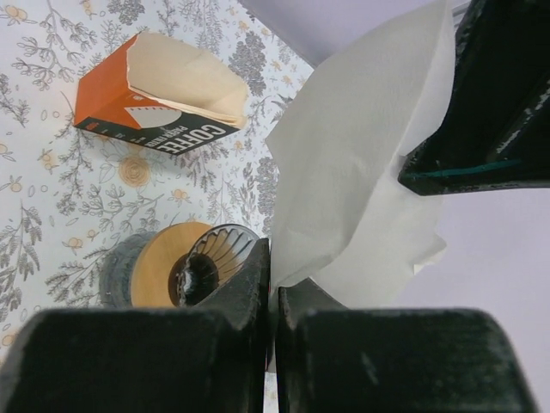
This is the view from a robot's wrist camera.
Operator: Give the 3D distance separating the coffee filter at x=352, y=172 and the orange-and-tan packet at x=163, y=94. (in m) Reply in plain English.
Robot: Straight-line distance, the coffee filter at x=352, y=172 to the orange-and-tan packet at x=163, y=94: 0.266 metres.
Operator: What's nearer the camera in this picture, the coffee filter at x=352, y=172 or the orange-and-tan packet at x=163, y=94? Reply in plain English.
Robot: In the depth comparison of the coffee filter at x=352, y=172 and the orange-and-tan packet at x=163, y=94, the closer one is the coffee filter.
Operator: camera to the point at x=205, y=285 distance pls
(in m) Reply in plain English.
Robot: The camera sees the point at x=205, y=285 at a depth of 0.351 metres.
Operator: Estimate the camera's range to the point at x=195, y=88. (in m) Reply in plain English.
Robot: The estimated depth of the point at x=195, y=88 from the camera is 0.353 metres.
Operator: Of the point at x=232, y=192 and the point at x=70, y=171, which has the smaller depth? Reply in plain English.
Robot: Between the point at x=70, y=171 and the point at x=232, y=192, the nearer to the camera turns out to be the point at x=70, y=171.
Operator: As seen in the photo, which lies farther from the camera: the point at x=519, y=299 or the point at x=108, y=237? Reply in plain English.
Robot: Between the point at x=519, y=299 and the point at x=108, y=237, the object deeper in the scene is the point at x=519, y=299.
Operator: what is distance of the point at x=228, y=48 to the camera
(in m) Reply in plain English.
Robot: From the lens, the point at x=228, y=48 is about 0.547 metres away.
